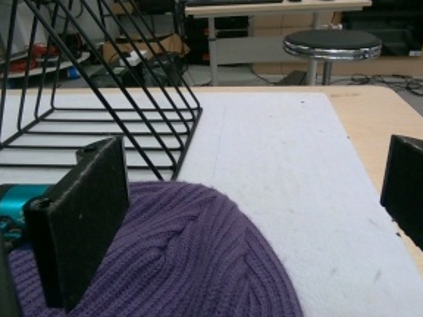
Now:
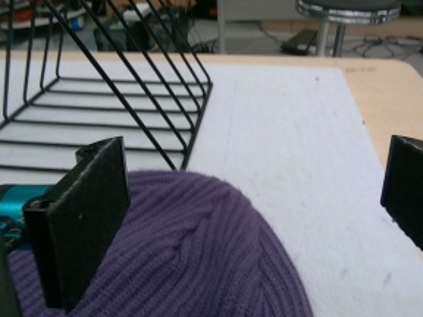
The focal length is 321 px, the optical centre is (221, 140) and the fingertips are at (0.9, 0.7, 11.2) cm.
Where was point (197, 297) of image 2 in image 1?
[182, 294]
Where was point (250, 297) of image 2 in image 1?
[235, 287]
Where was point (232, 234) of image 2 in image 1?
[218, 232]
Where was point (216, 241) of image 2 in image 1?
[202, 241]
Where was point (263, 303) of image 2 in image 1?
[248, 293]
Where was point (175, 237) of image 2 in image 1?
[161, 238]
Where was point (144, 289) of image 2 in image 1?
[128, 289]
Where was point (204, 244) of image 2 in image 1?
[191, 244]
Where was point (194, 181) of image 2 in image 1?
[181, 188]
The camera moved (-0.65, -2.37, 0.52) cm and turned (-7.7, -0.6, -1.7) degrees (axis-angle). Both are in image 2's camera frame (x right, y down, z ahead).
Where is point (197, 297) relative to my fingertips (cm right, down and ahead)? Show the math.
Match in image 1: (182, 294)
Lens distortion: small
Without the rotation = (182, 294) rotated by (7.7, 0.6, 1.7) degrees = (184, 243)
Disparity in y = 243 − 297 = -54 px
Pixels from centre = 243 − 140 = 103 px
Depth = (focal length × move down − pixels from centre × move ahead) ÷ disparity = (321 × (-2.37) − 103 × 0.52) ÷ (-54) = (-760.77 − 53.56) ÷ (-54) = -814.33 ÷ (-54) = 15.1 cm
Right of the camera = (x − centre x) × depth ÷ focal length = (197 − 221) × 15.1 ÷ 321 = -1.1 cm
Down from the camera = (y − centre y) × depth ÷ focal length = (297 − 140) × 15.1 ÷ 321 = 7.4 cm
Offset = (right, down, depth) − fingertips = (-1.1, 7.4, 15.1) − (0.9, 0.7, 11.2) = (-2.0, 6.7, 3.9) cm
If I closed now, would that point be between the fingertips? no
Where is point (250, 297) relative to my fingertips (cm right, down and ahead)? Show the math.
Match in image 1: (235, 287)
Lens distortion: small
Without the rotation = (235, 287) rotated by (7.7, 0.6, 1.7) degrees = (234, 238)
Disparity in y = 238 − 297 = -59 px
Pixels from centre = 238 − 140 = 98 px
Depth = (focal length × move down − pixels from centre × move ahead) ÷ disparity = (321 × (-2.37) − 98 × 0.52) ÷ (-59) = (-760.77 − 50.96) ÷ (-59) = -811.73 ÷ (-59) = 13.8 cm
Right of the camera = (x − centre x) × depth ÷ focal length = (250 − 221) × 13.8 ÷ 321 = 1.2 cm
Down from the camera = (y − centre y) × depth ÷ focal length = (297 − 140) × 13.8 ÷ 321 = 6.7 cm
Offset = (right, down, depth) − fingertips = (1.2, 6.7, 13.8) − (0.9, 0.7, 11.2) = (0.3, 6.0, 2.6) cm
If I closed now, would that point be between the fingertips? no
